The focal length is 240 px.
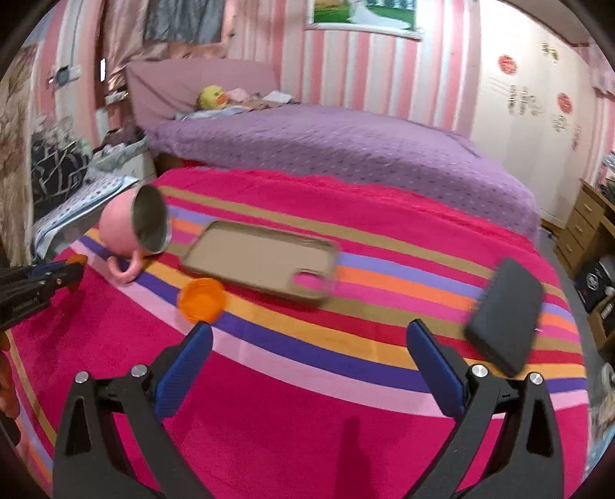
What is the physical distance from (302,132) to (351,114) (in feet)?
3.297

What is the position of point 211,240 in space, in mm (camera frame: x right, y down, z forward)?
(-104, -13, 241)

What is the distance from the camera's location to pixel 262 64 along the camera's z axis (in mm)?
2097

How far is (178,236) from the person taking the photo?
249mm

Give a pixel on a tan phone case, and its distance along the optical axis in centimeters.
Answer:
(261, 265), 21.9 centimeters

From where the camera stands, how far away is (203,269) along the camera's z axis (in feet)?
0.667

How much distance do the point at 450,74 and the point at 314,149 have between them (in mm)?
2331

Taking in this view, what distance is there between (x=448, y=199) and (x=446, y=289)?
70.7 cm

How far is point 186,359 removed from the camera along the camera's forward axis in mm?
79

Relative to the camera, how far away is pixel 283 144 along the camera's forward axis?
0.875m

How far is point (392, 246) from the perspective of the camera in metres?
0.244

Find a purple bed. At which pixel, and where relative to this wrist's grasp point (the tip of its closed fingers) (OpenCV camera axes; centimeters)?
(327, 146), offset (7.1, -43.4, 69.8)

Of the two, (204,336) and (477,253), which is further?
(477,253)

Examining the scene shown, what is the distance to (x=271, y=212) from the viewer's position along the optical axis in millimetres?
281

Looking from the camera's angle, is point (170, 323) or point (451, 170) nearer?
point (170, 323)

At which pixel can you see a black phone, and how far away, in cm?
[504,315], 15.9 cm

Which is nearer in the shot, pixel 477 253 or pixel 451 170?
pixel 477 253

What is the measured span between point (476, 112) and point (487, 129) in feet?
0.600

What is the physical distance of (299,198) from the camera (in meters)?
0.300

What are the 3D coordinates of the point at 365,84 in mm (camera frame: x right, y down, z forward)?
(652, -1903, 2134)
